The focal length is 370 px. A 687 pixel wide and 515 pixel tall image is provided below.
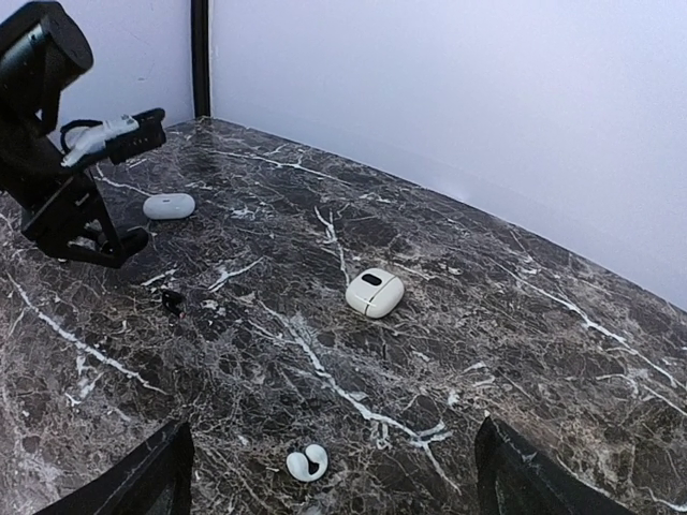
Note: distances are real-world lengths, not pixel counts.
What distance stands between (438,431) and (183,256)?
300 mm

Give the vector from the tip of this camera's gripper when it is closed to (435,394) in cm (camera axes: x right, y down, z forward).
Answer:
(7.9, 5.4, 17.3)

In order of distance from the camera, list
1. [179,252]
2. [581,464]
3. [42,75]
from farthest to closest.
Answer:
1. [179,252]
2. [581,464]
3. [42,75]

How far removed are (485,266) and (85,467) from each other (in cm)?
43.2

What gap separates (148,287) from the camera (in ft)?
1.087

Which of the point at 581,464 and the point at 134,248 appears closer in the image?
the point at 581,464

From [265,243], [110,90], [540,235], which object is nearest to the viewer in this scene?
[265,243]

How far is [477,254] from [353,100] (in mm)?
344

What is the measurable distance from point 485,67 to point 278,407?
0.493 metres

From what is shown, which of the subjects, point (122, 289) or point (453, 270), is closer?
point (122, 289)

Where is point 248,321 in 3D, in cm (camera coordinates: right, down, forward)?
(-7.3, 5.4, 31.1)

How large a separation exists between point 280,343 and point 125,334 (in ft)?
0.455

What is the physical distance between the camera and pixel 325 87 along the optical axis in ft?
2.000

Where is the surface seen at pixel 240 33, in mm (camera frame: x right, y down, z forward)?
(-192, -468, 653)

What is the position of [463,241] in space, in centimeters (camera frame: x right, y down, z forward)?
(16.3, -2.1, 44.1)

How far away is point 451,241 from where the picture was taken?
43.6cm

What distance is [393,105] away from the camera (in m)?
0.554

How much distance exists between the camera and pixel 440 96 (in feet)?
1.645

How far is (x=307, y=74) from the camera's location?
2.020ft

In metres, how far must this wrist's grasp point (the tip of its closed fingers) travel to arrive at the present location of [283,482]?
0.146

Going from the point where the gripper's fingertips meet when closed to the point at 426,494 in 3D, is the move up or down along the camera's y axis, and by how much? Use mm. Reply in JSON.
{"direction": "down", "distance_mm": 102}

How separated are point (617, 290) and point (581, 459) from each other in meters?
0.279

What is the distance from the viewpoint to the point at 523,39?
389mm

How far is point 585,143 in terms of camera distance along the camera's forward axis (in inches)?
15.90

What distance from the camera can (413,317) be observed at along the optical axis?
1.088ft

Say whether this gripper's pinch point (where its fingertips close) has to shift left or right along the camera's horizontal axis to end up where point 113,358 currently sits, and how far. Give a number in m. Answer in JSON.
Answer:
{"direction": "left", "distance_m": 0.182}

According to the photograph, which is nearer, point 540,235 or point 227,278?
point 227,278
